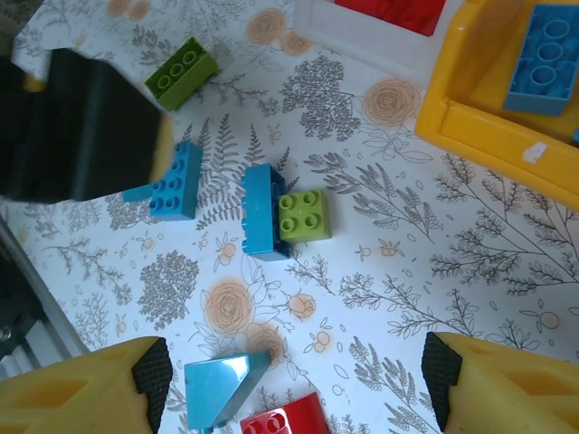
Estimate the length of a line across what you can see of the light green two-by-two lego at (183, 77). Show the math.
True size ≈ 3.9 cm
Edge pixels: (167, 60), (195, 90)
Size in pixels = √((195 - 167)² + (90 - 60)²) = 41 px
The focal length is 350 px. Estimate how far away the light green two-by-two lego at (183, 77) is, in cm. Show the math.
Depth = focal length · true size / size in pixels = 350 · 3.9 / 41 = 33.3 cm
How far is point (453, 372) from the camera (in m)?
0.08
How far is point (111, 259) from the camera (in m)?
0.32
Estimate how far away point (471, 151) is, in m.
0.20
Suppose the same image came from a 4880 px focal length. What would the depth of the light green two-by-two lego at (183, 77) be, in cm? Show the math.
Depth = focal length · true size / size in pixels = 4880 · 3.9 / 41 = 464.2 cm
